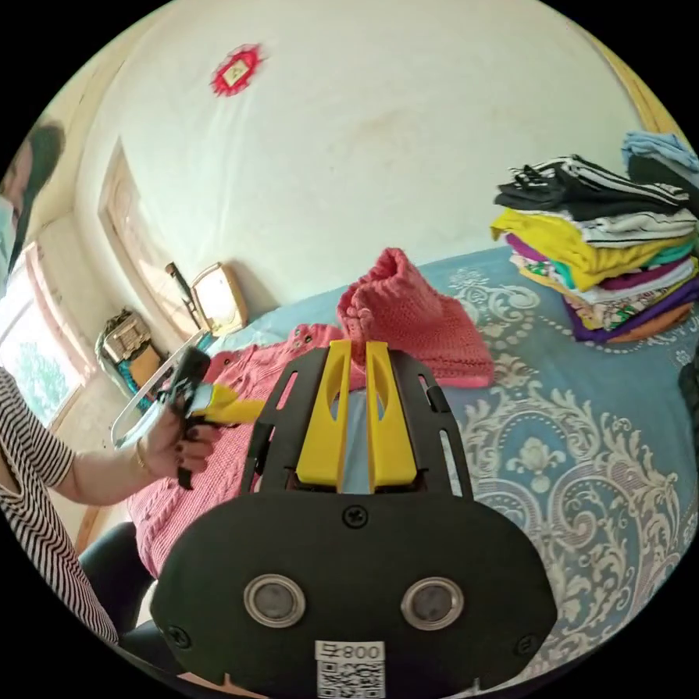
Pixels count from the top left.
> what is distance of the spot at (484, 170) to the camera
Use a full sentence.
Looking through the camera, the spot at (484, 170) is about 442 millimeters away.
> Does the gap between the lens and the spot at (262, 254) exceed 700 millimeters? Yes or no?
Yes
> From this vantage point, how far off is the spot at (193, 297)? Use a full sentence.
Looking through the camera, the spot at (193, 297) is about 1090 millimeters away.
> Tell me how far into the scene the spot at (256, 458) sits, measured from the camera. Use a full sentence.
In this image, the depth of the spot at (256, 458) is roughly 65 millimeters.
> Tell me the distance from the viewpoint to the spot at (301, 419). Use a full sentence.
The spot at (301, 419) lies at roughly 76 millimeters from the camera.
